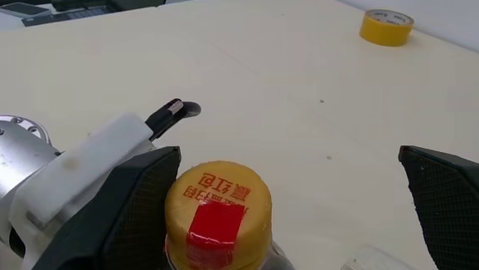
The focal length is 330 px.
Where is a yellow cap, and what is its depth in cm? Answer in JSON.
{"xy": [218, 213], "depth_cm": 8.2}
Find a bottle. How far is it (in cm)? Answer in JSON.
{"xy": [220, 266], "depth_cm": 8.0}
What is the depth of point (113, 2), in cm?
94.7
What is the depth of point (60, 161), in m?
0.11
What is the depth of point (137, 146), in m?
0.13
